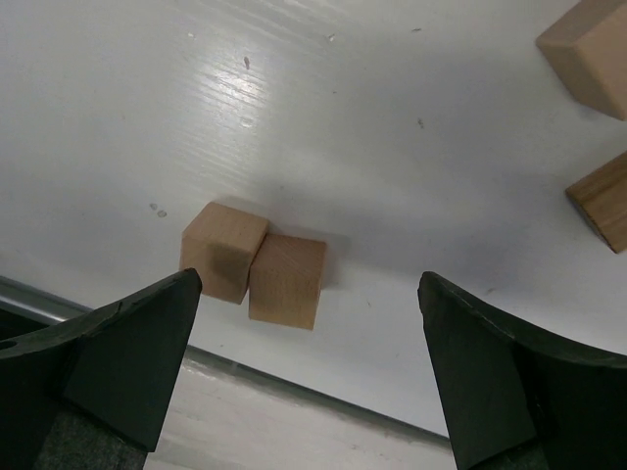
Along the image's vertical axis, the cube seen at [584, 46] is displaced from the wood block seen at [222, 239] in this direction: up.
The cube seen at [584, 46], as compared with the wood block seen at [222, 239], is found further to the right in the image.
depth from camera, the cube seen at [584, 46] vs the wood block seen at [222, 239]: closer
